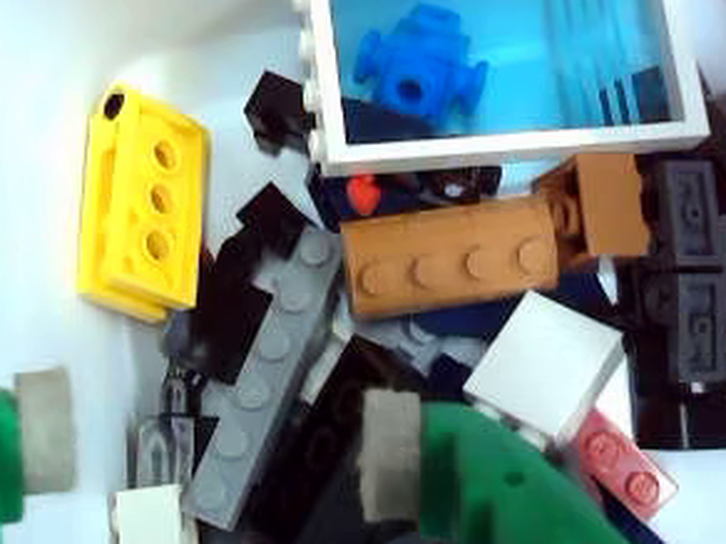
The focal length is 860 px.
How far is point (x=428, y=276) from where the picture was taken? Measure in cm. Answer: Close to 20.5 cm.
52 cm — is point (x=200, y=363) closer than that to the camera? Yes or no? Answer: yes
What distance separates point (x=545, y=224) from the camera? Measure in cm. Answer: It's about 21.3 cm away.
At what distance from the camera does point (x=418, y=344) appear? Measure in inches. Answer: Depth: 8.8 in.
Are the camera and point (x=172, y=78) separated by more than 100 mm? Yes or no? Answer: yes
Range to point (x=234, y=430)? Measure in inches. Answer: Approximately 8.0 in.
